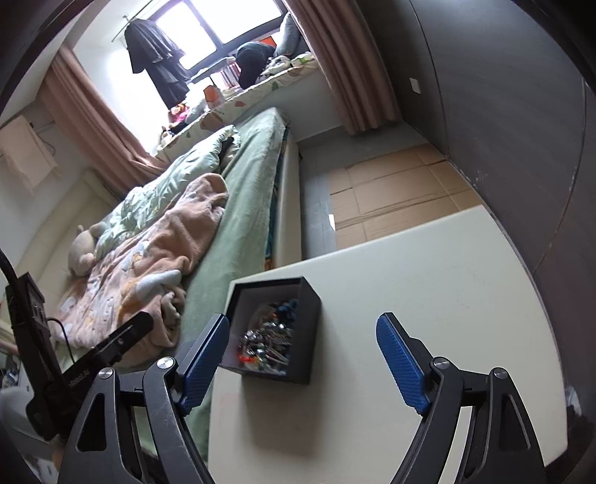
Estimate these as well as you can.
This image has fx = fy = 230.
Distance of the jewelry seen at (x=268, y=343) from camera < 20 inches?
yes

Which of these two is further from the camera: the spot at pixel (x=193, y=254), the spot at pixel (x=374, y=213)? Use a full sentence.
Depth comparison of the spot at pixel (x=193, y=254) and the spot at pixel (x=374, y=213): the farther is the spot at pixel (x=374, y=213).

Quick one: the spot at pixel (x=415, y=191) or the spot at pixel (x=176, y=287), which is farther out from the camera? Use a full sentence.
Ranking the spot at pixel (x=176, y=287) and the spot at pixel (x=415, y=191) by depth, the farther comes out as the spot at pixel (x=415, y=191).

